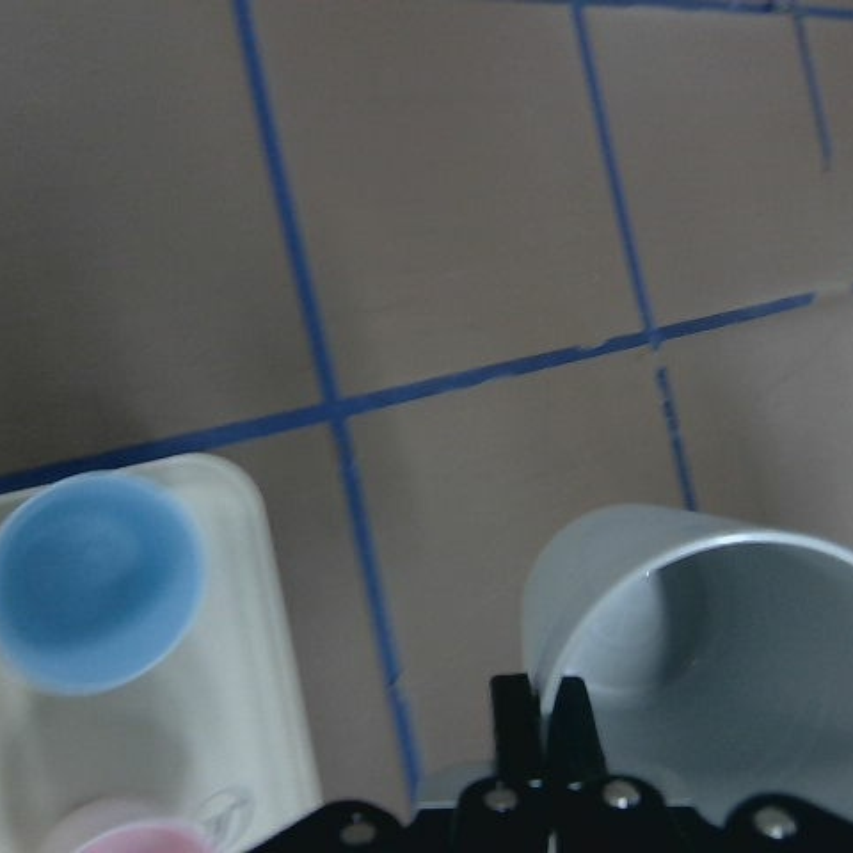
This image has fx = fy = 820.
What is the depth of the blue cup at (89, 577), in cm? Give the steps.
True size ≈ 8.4 cm
Opposite edges: (37, 494), (147, 669)
Apparent size = √((147 − 37)² + (669 − 494)²) = 207 px
Distance = focal length × true size ÷ apparent size = 820 × 8.4 ÷ 207 = 33.3 cm
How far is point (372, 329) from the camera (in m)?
0.470
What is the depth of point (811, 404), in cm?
66.0
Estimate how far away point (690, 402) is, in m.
0.592
